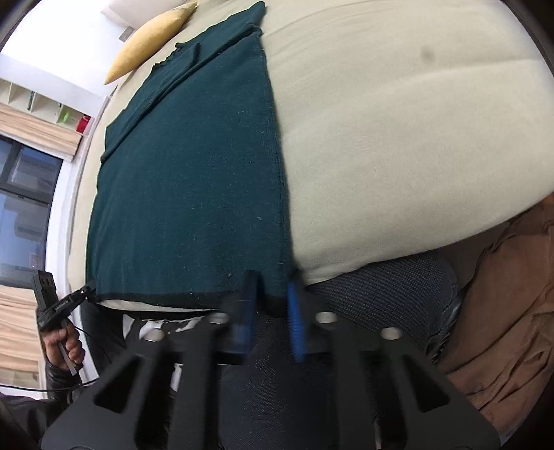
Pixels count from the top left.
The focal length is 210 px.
Quick one: depth of pixel (236, 275)? I need it in centimetres.
Answer:
~13.1 cm.
Let me know the depth of pixel (250, 215). I need it in centimetres.
Answer:
~13.4 cm.
Quick one: pixel (443, 221) nearer the lens than pixel (357, 175)? True or false?
Answer:
True.
what is distance between pixel (357, 175) and pixel (250, 215)
I need it in centimetres.
Answer:
~6.9 cm.
Compute the norm of the vector from pixel (443, 221) to pixel (228, 314). I need it in centimetres.
Answer:
~11.2 cm.
Guess how far pixel (397, 172) is from the lens. I need it in centimetres.
Answer:
~9.9 cm.
Let me know the depth of pixel (228, 314). I need it in centimetres.
Answer:
~7.7 cm.
I need to know: is pixel (147, 270) over 30 cm from the camera? True or false?
Answer:
False.
